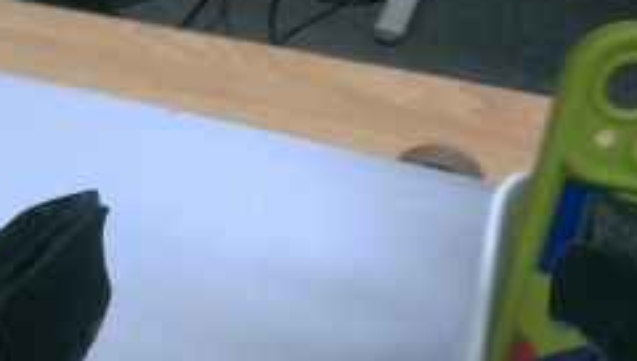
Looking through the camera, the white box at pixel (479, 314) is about 0.149 meters away.
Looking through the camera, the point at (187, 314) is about 0.247 meters away.
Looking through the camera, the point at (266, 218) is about 0.282 meters away.
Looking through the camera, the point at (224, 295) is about 0.254 meters away.
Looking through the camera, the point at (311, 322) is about 0.246 meters away.
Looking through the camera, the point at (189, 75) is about 0.382 meters away.
